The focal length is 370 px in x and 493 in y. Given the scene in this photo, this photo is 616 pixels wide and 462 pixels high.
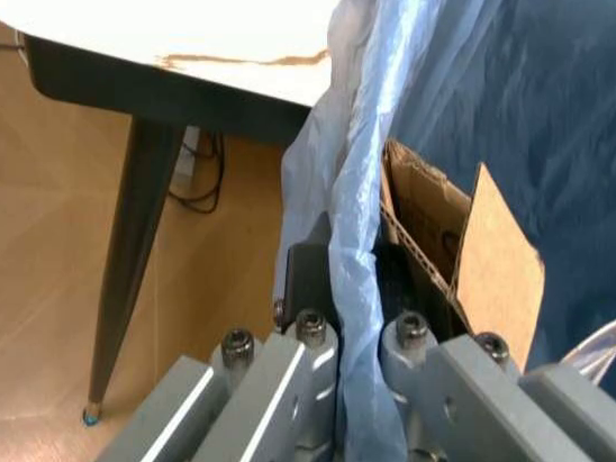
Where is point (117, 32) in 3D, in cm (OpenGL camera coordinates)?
(-10.1, 7.9, -19.2)

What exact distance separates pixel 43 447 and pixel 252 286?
0.512 metres

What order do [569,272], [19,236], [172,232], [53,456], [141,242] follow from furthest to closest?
[172,232] > [19,236] > [53,456] > [141,242] > [569,272]

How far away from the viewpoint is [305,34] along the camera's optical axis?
8.50 inches

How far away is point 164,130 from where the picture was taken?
312 mm

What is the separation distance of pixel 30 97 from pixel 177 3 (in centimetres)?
99.6

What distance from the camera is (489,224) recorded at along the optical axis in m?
0.096

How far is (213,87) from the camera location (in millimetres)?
227

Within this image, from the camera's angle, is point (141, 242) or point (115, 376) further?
point (115, 376)

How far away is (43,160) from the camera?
88.2cm

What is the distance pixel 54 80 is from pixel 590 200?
0.300 m

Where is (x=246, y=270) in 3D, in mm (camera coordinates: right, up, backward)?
(-171, -82, -1016)

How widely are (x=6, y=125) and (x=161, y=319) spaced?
1.688ft

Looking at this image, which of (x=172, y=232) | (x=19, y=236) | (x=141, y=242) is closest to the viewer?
(x=141, y=242)

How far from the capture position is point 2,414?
0.675 metres

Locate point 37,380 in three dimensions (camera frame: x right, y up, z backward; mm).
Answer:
(-537, -222, -717)

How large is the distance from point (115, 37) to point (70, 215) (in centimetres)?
81.5

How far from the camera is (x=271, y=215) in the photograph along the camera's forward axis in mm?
1124

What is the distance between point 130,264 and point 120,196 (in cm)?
8.1

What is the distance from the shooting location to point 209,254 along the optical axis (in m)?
0.983

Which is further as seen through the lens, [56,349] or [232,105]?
[56,349]

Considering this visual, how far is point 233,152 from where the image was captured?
1149 mm
